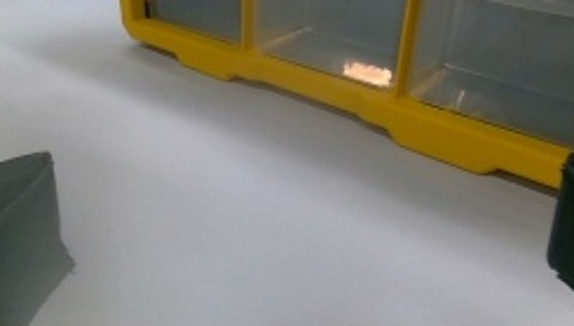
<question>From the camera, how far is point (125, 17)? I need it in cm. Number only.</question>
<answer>42.8</answer>
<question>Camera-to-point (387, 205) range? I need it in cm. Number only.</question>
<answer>25.3</answer>
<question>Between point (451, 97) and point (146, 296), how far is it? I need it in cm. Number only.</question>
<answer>19.1</answer>
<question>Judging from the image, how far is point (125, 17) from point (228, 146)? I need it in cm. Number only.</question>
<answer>20.5</answer>
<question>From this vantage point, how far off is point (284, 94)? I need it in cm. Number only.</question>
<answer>36.0</answer>
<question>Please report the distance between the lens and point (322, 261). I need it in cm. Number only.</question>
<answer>21.8</answer>
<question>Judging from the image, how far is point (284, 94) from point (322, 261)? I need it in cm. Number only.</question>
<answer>16.8</answer>
